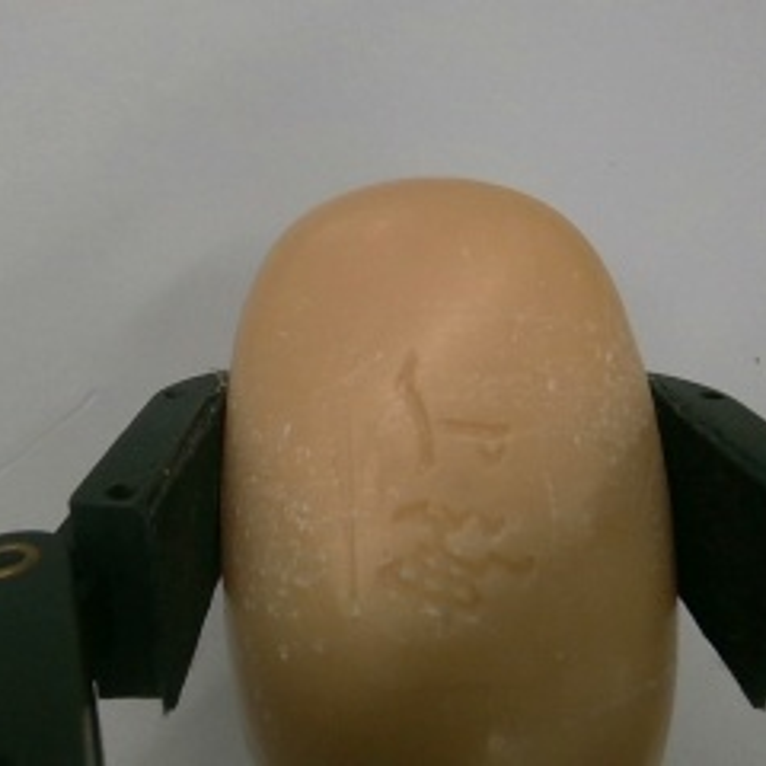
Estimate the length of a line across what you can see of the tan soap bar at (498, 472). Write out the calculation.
Physical size: about 5.0 cm
Edges: (228, 472), (662, 472)
Size in pixels = 662 - 228 = 434 px
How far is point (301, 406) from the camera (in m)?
0.08
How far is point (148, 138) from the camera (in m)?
0.16
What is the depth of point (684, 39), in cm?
17.8
